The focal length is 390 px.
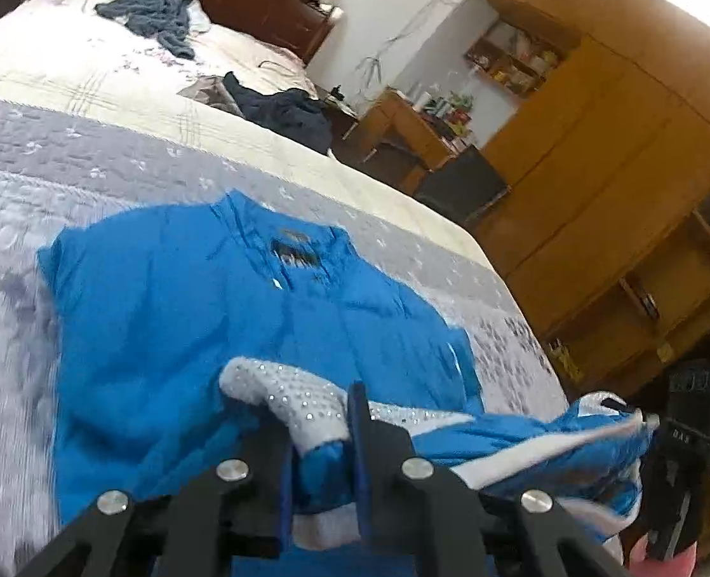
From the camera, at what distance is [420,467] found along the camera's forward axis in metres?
0.078

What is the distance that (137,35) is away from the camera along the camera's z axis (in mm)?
1363

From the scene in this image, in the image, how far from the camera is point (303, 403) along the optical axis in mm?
100

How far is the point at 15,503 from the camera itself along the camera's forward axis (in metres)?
0.128

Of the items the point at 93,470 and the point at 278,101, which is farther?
the point at 278,101

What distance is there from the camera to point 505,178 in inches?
77.62

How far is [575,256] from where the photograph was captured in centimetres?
162.0

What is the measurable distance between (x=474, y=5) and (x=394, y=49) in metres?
0.837

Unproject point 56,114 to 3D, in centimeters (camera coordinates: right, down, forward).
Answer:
(-35.2, -21.7, 33.3)

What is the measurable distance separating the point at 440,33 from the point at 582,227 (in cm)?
208.9

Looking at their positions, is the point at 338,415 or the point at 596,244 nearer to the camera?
the point at 338,415

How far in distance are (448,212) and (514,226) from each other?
384 mm

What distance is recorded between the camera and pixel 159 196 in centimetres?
37.0

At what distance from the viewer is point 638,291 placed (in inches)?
57.24

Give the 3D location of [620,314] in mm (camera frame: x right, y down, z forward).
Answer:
(1321, 111, 1603)

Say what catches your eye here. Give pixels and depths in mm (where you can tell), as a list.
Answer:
- blue jacket (207, 330): 261 mm
- pink sleeve (661, 574)

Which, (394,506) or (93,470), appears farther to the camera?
(93,470)

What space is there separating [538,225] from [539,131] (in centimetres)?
55.0
